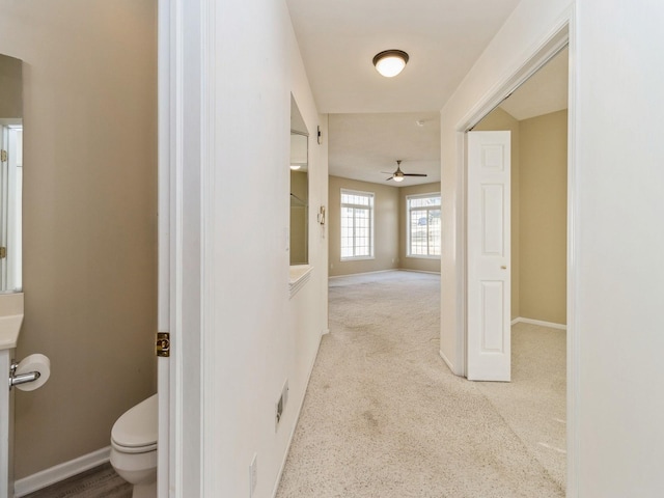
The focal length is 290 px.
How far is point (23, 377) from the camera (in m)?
0.96
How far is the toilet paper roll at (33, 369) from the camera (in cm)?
102.1
